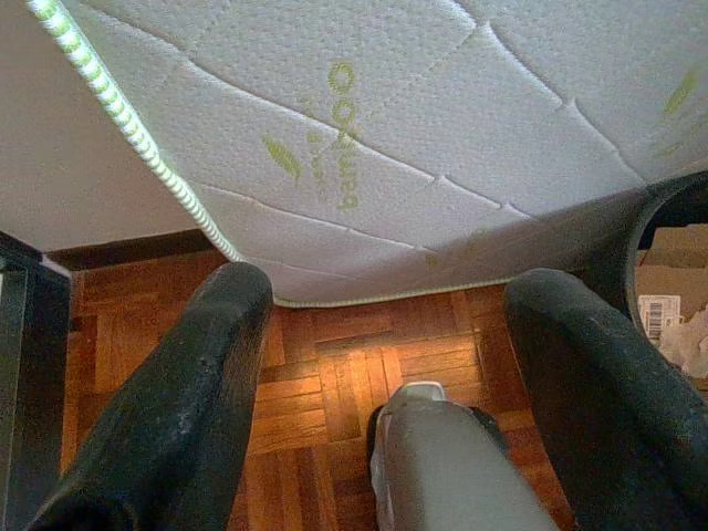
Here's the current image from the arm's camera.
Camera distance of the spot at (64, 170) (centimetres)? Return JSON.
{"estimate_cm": 48.6}
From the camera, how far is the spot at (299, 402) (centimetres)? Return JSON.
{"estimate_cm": 67.1}
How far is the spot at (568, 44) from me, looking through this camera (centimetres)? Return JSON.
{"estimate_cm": 23.4}
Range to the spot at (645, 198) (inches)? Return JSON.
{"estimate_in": 17.6}
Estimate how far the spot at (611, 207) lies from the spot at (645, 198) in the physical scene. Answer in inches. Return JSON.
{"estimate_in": 1.3}
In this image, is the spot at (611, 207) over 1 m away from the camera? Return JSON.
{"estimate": false}
